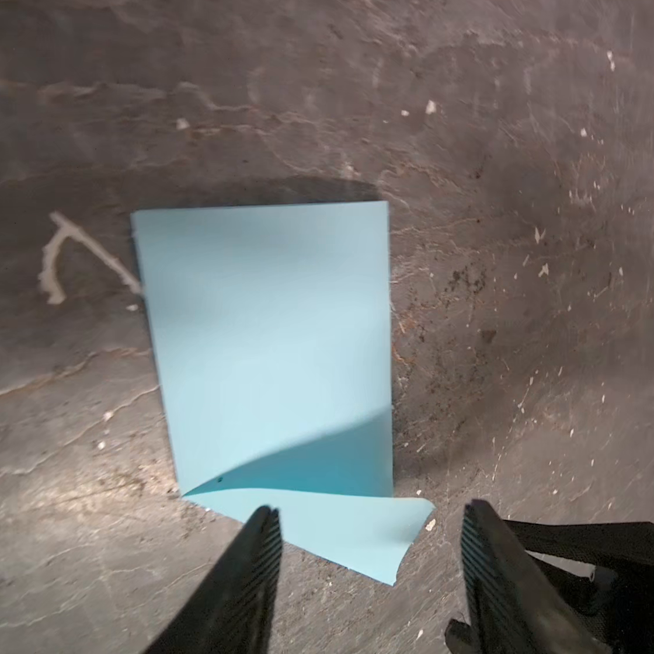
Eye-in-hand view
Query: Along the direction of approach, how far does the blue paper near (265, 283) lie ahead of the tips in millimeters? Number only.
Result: 81
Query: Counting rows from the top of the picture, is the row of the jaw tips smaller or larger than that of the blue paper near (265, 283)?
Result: larger
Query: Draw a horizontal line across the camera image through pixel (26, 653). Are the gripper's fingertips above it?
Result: yes
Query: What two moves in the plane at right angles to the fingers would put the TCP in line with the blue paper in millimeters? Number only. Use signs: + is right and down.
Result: -40, -25
